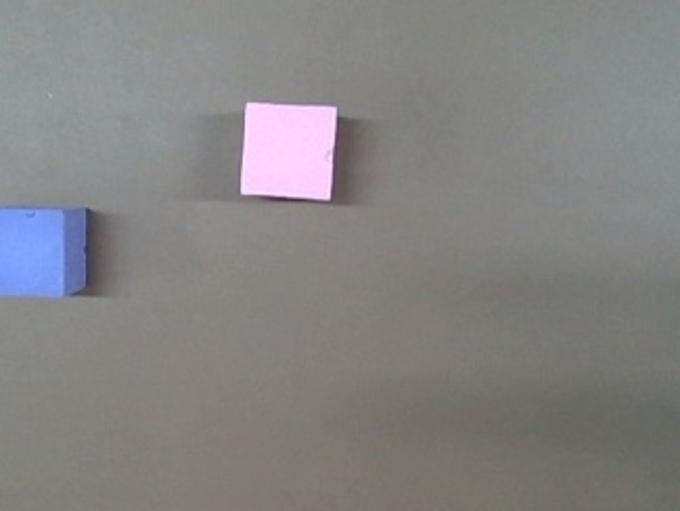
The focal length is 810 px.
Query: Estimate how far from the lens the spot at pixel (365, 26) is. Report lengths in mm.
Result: 592 millimeters
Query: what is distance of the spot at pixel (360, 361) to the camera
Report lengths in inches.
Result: 24.2 inches
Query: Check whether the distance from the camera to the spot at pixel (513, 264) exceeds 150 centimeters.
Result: No
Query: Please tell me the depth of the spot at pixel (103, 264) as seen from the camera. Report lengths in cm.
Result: 60.0 centimeters
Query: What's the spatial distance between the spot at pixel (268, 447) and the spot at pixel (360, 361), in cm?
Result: 9.9 centimeters
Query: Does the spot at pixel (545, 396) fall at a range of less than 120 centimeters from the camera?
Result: Yes
